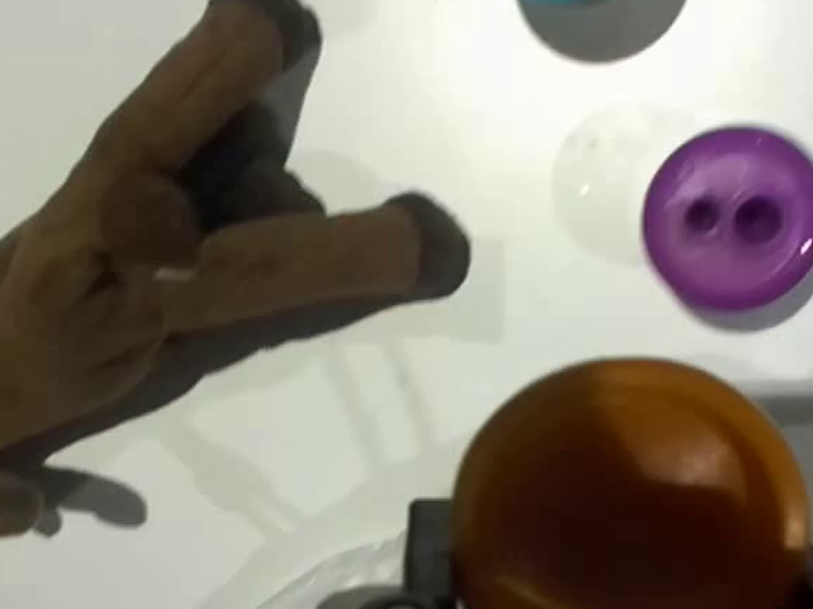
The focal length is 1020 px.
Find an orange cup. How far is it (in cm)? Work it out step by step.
Position in the image: (631, 491)
Opposite edges: (452, 538), (808, 538)
Apparent size = 808 - 452 = 356 px
Actual size ≈ 4.9 cm
Depth = focal length * actual size / apparent size = 1020 * 4.9 / 356 = 14.0 cm
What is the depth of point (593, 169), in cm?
31.4
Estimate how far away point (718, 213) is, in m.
0.252
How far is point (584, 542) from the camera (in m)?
0.146
